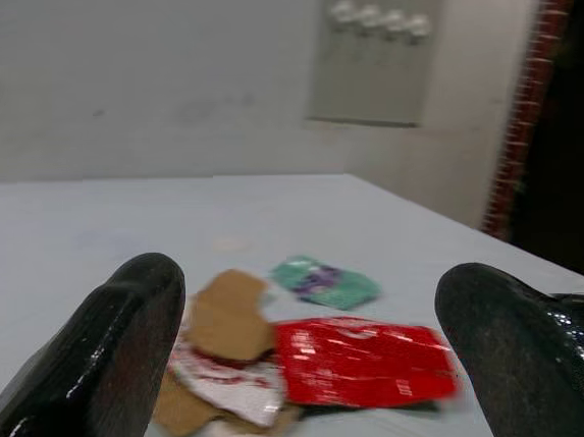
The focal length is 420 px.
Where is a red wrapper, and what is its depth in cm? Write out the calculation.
Pixel: (354, 362)
Endpoints: (279, 362), (449, 362)
Size in the image = 449 - 279 = 170 px
Actual size ≈ 10.9 cm
Distance from the camera = focal length * actual size / size in the image = 420 * 10.9 / 170 = 26.9 cm
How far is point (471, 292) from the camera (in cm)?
8.9
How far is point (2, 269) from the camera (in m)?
0.405
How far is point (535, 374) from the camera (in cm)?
6.8
